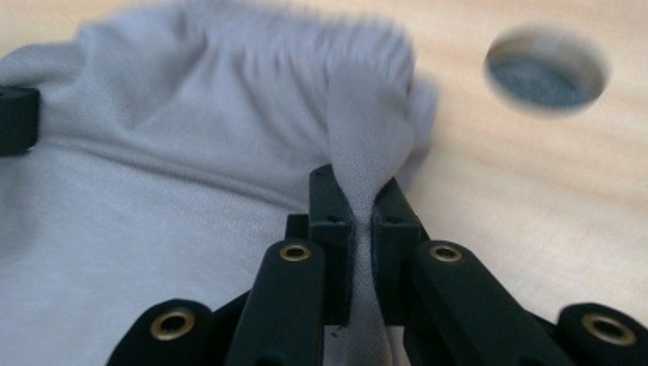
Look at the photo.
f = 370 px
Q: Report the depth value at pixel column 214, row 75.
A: Around 17.0 cm
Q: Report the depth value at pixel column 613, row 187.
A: Around 14.2 cm
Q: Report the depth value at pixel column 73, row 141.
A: Around 15.8 cm
